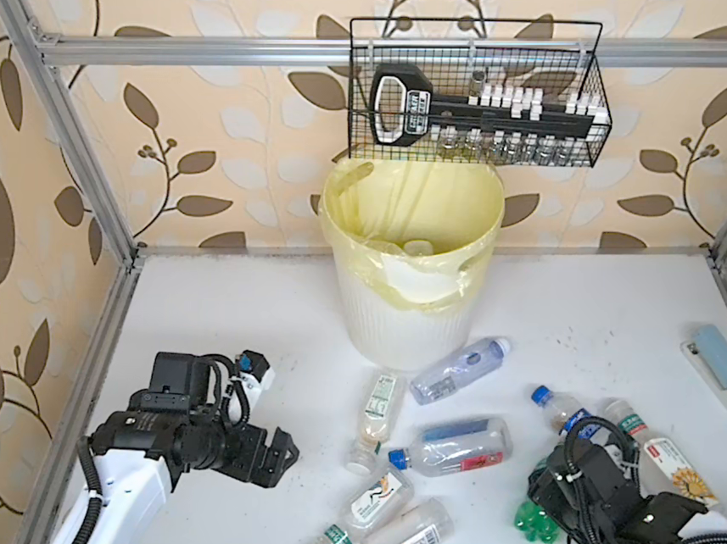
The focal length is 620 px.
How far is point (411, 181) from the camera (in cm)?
101.7
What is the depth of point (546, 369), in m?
1.059
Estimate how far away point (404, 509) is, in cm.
87.5
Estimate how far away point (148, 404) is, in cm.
63.9
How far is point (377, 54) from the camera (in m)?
0.917
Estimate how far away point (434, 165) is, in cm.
99.4
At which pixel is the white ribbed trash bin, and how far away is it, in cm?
(403, 309), 88.0 cm
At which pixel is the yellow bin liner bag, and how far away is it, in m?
(421, 234), 1.083 m
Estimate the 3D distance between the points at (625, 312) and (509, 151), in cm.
42.3
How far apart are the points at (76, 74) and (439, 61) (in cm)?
57.1
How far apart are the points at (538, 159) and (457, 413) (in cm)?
41.0
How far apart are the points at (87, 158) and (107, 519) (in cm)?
78.8
